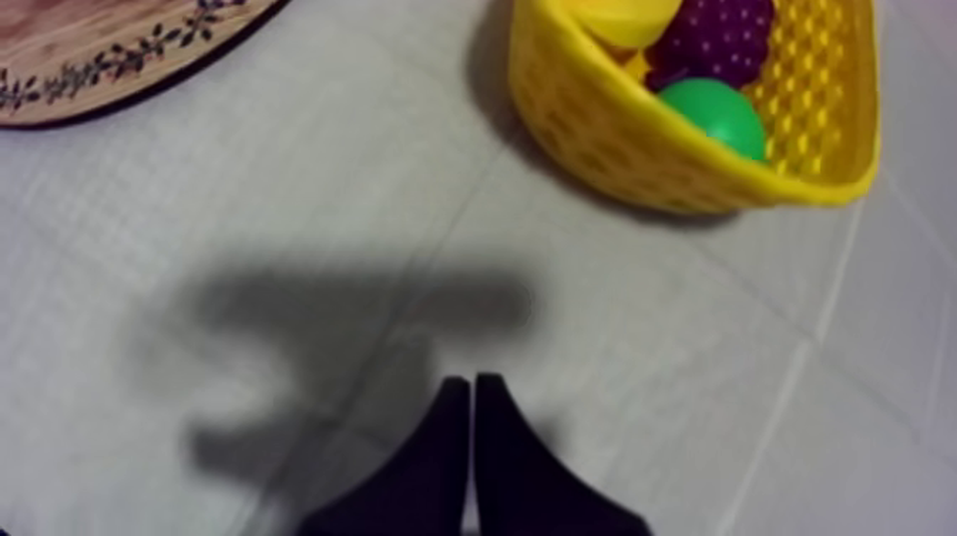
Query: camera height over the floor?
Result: 9.5 in
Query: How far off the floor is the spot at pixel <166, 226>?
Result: 0.0 in
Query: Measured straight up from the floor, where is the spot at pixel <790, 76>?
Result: 1.7 in
